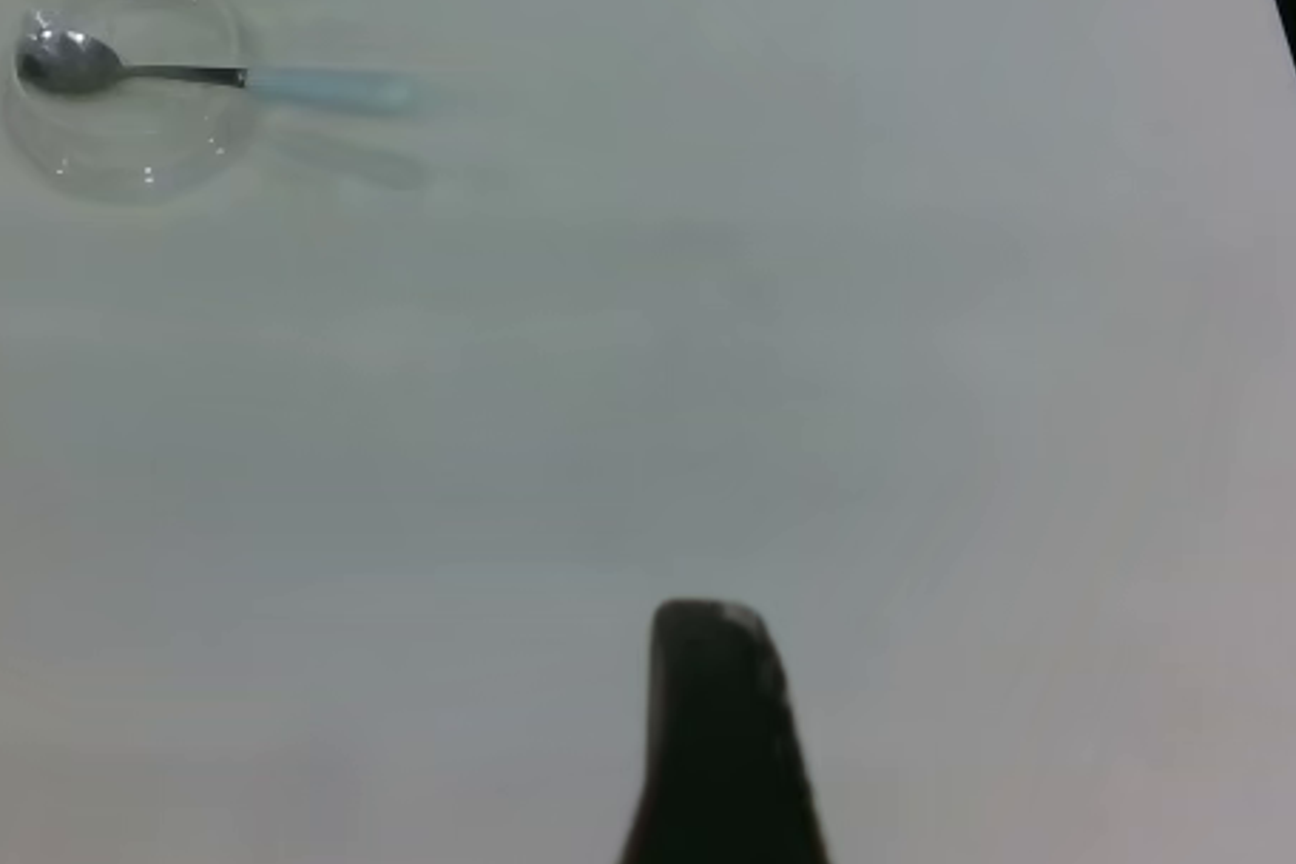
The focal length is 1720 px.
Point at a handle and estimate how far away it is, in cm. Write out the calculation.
Location: (351, 92)
Edge pixels: (245, 85), (412, 95)
Size in the image = sqrt((412 - 245)**2 + (95 - 85)**2) = 167 px
Real size ~ 5.6 cm
Depth = focal length * real size / size in the image = 1720 * 5.6 / 167 = 57.7 cm
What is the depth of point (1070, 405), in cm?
51.0
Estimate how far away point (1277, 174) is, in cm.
55.0
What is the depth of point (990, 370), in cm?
51.5
